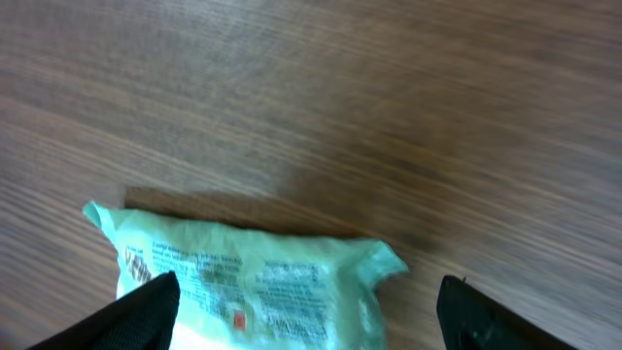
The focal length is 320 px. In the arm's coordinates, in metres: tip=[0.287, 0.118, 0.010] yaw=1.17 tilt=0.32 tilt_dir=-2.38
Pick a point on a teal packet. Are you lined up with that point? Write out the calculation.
Teal packet: pixel (277, 290)
Going straight down, the gripper lands at: (318, 267)
Offset right in the image ≈ -0.013 m
Offset up in the image ≈ -0.010 m
Image right, in the arm's axes = (cos(yaw), sin(yaw)) = (cos(1.17), sin(1.17)) = (0.390, 0.921)
Image up, in the arm's axes = (-sin(yaw), cos(yaw)) = (-0.921, 0.390)
Move = offset right * image right + offset up * image up = -0.013 * (0.390, 0.921) + (-0.010) * (-0.921, 0.390) = (0.004, -0.016) m
New position = tip + move = (0.287, 0.118) + (0.004, -0.016) = (0.291, 0.102) m
Distance to move = sqrt(0.004^2 + (-0.016)^2) = 0.016 m
Lined up (within 0.02 m)? 0.016 < 0.02, so yes
